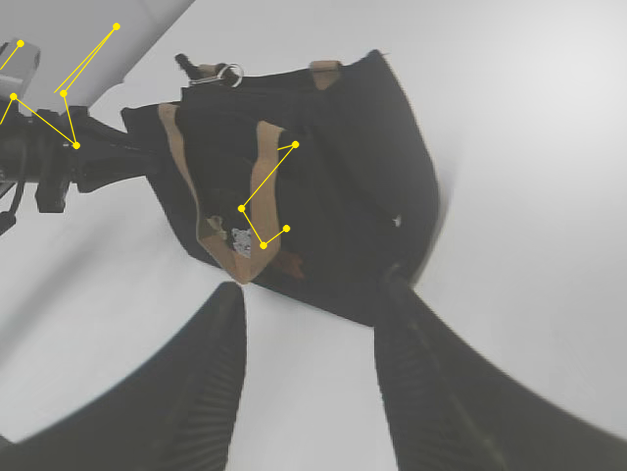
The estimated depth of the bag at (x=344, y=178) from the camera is 380 millimeters.
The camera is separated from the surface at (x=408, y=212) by 415 millimeters.
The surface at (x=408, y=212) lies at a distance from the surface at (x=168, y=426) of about 367 millimeters.
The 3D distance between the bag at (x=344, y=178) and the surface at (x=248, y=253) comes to 124 millimeters.
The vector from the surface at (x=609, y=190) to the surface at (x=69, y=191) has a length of 695 millimeters.
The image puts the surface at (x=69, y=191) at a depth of 728 millimeters.
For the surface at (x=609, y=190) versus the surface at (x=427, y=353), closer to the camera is the surface at (x=427, y=353).
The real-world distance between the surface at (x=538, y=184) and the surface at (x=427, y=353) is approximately 405 millimeters.
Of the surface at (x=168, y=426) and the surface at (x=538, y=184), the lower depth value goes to the surface at (x=168, y=426).
